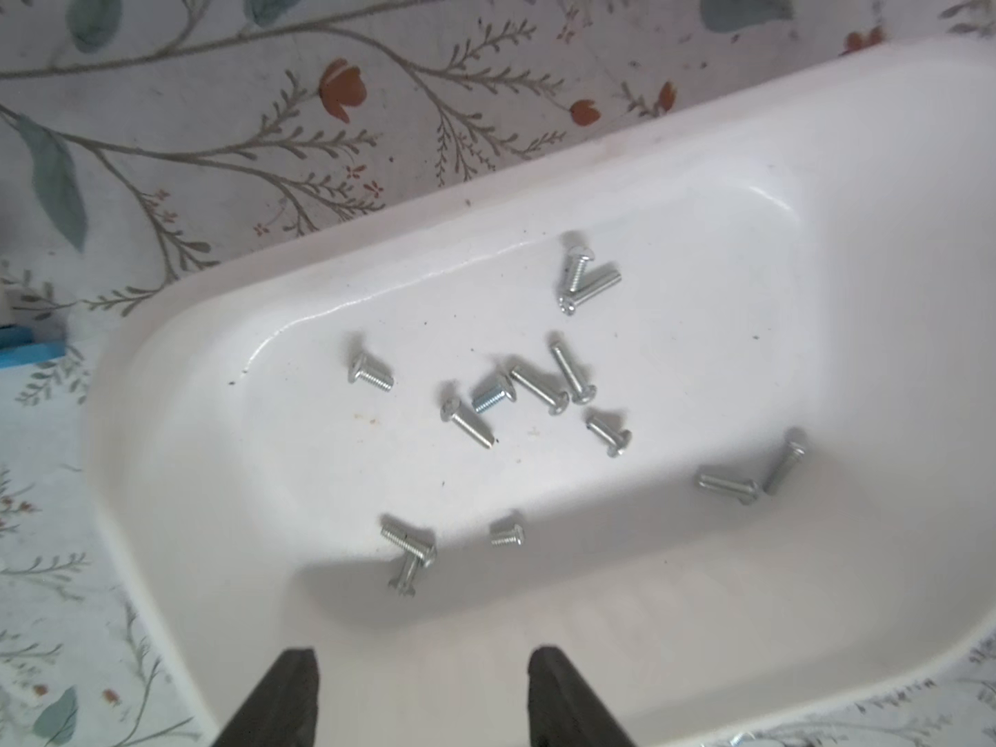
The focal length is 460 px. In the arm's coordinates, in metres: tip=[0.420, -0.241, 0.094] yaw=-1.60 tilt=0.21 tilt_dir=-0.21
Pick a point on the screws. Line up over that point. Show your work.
Screws: pixel (539, 390)
Spot straight below the gripper: (425, 484)
Error right in the image ~ 0.042 m
Error up in the image ~ 0.035 m
Image right, in the arm's axes = (cos(yaw), sin(yaw)) = (cos(-1.60), sin(-1.60)) = (-0.029, -1.000)
Image up, in the arm's axes = (-sin(yaw), cos(yaw)) = (1.000, -0.029)
Move = error right * image right + error up * image up = 0.042 * (-0.029, -1.000) + 0.035 * (1.000, -0.029) = (0.034, -0.043) m
Target = tip + move = (0.420, -0.241) + (0.034, -0.043) = (0.454, -0.284) m
Distance to move = sqrt(0.034**2 + (-0.043)**2) = 0.055 m
Lined up already (within 0.02 m)? 0.055 >= 0.02, so no
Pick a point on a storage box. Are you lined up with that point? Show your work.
Storage box: pixel (874, 287)
Spot straight below the gripper: (425, 484)
Error right in the image ~ 0.147 m
Error up in the image ~ 0.070 m
Image right, in the arm's axes = (cos(yaw), sin(yaw)) = (cos(-1.60), sin(-1.60)) = (-0.029, -1.000)
Image up, in the arm's axes = (-sin(yaw), cos(yaw)) = (1.000, -0.029)
Move = error right * image right + error up * image up = 0.147 * (-0.029, -1.000) + 0.070 * (1.000, -0.029) = (0.066, -0.149) m
Target = tip + move = (0.420, -0.241) + (0.066, -0.149) = (0.486, -0.390) m
Distance to move = sqrt(0.066**2 + (-0.149)**2) = 0.163 m
Lined up (within 0.02 m)? 0.163 >= 0.02, so no
